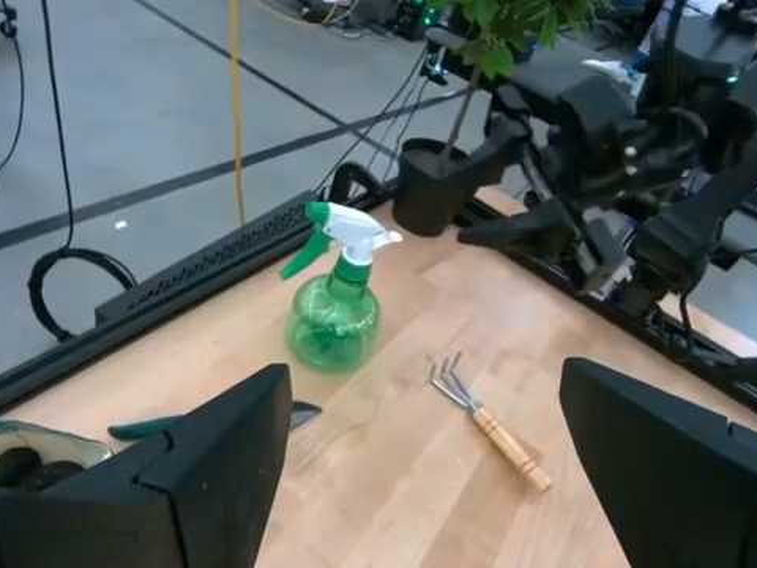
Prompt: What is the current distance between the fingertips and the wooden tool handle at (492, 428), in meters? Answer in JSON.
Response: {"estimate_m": 0.409}

